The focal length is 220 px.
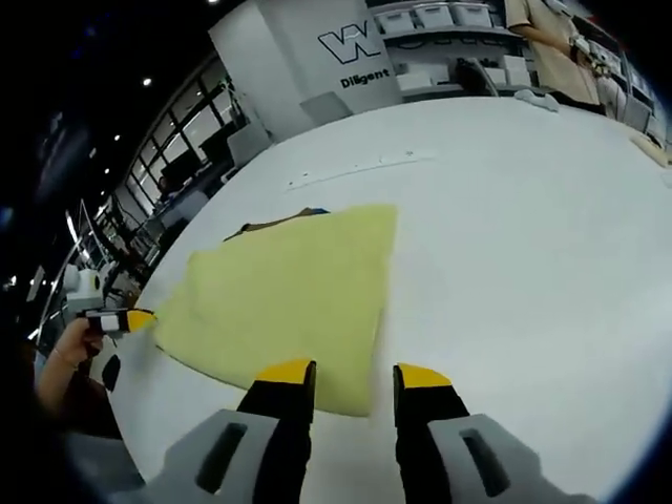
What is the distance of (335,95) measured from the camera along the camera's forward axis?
5.274 ft

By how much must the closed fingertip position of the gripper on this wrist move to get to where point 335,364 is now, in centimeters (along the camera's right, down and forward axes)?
(-2.1, 1.5, 1.4)

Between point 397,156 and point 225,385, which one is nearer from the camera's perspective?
point 225,385

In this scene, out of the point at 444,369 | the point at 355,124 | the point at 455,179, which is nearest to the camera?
the point at 444,369

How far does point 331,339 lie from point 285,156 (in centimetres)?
64.5

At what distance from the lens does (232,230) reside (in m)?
0.375

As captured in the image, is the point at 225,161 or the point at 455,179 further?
the point at 225,161

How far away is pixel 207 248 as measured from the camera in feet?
1.233

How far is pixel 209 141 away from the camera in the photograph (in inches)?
103.30

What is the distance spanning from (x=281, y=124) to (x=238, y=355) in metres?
2.498

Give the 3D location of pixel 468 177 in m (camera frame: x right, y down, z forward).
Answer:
(0.148, -0.105, 0.231)

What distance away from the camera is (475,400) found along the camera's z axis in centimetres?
9.4

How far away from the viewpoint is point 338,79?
70.05 inches

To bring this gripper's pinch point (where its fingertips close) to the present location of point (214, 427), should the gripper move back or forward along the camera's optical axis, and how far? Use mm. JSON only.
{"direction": "back", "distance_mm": 82}

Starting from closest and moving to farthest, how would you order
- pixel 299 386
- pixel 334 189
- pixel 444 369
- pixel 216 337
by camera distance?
pixel 299 386
pixel 444 369
pixel 216 337
pixel 334 189

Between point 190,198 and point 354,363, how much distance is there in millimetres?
2310

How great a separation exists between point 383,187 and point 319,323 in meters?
0.196

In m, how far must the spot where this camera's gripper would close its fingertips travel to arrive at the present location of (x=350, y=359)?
0.020

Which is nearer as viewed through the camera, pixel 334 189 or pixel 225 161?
pixel 334 189

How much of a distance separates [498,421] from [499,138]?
41.9cm

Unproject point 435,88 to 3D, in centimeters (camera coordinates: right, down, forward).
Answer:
(69.3, -140.6, 127.0)

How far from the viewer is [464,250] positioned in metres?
0.166

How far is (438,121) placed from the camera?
0.420m

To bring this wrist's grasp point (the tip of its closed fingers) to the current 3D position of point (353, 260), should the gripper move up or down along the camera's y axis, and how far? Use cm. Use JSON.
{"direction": "up", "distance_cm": 5.7}

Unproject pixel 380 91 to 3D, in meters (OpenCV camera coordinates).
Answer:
(0.335, -1.828, 1.826)

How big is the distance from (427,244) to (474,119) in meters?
0.438

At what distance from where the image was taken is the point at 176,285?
1.093ft
